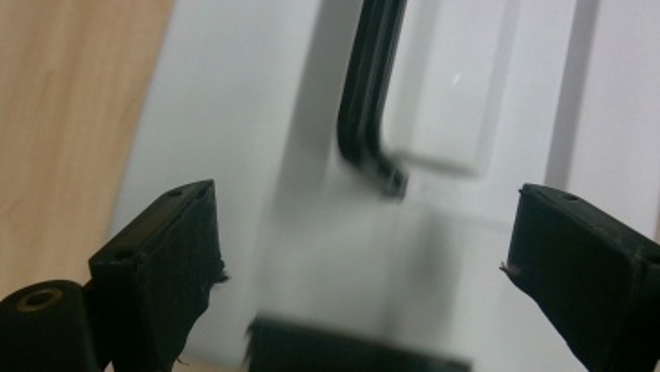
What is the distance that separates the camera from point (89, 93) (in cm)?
27.5

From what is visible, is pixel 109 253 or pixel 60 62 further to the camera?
pixel 60 62

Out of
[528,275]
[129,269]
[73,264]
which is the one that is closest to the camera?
[129,269]

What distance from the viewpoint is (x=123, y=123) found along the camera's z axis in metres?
0.273

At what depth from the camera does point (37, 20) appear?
0.280m

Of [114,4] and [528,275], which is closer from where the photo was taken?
[528,275]

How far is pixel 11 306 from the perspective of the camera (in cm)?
6.1

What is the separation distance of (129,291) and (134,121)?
240 millimetres

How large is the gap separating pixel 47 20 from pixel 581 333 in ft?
1.165

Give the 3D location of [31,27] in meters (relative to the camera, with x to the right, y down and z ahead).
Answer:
(-0.212, -0.113, 0.279)

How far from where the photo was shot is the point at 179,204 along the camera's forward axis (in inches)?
3.32

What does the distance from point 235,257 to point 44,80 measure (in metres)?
0.245

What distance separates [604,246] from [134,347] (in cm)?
8.7

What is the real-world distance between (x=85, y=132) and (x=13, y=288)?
4.53 inches

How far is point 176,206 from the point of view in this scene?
8.4 cm

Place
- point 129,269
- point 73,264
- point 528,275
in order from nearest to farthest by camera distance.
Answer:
point 129,269, point 528,275, point 73,264

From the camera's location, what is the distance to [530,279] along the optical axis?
0.093 meters

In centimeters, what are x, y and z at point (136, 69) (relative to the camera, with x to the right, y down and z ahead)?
(-13.7, -8.2, 27.7)

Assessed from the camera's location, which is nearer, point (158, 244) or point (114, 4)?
point (158, 244)

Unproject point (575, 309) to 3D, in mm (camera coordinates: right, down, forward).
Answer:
(50, 25, 79)

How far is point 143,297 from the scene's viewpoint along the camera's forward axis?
0.066 meters

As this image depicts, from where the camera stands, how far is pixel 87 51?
0.278 meters
